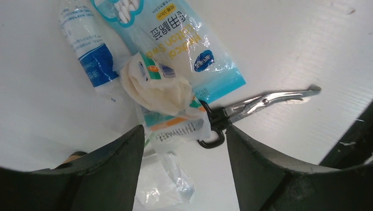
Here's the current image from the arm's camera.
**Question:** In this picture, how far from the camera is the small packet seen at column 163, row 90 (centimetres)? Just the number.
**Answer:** 17.6

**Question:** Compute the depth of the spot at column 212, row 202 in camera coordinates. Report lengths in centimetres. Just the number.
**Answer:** 27.1

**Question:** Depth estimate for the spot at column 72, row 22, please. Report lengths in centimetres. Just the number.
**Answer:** 17.8

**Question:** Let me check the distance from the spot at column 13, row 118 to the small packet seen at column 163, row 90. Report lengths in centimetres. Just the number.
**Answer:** 24.4

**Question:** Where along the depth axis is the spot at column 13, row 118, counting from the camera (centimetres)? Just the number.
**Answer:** 26.7

